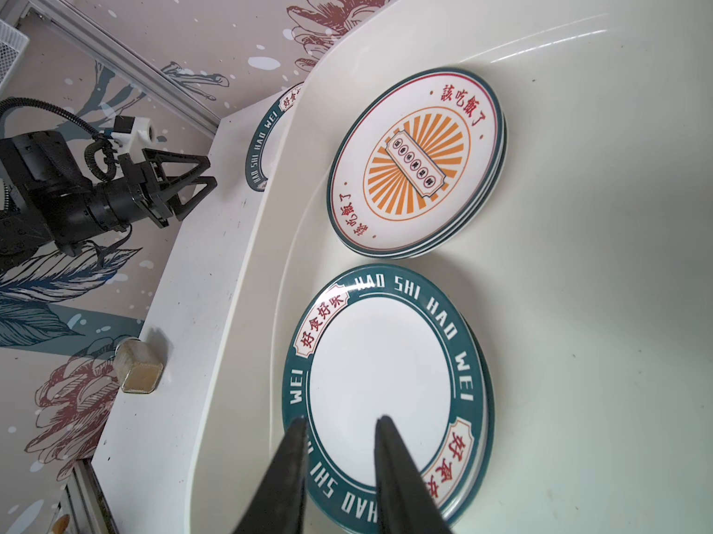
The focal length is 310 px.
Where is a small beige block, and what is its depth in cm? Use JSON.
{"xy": [139, 372], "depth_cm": 49.6}
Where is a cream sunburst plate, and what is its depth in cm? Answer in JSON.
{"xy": [417, 163], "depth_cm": 29.8}
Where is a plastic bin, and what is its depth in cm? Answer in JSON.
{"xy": [621, 267], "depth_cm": 19.1}
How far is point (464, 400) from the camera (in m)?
0.203
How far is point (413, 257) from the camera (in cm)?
26.9
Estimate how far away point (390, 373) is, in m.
0.255
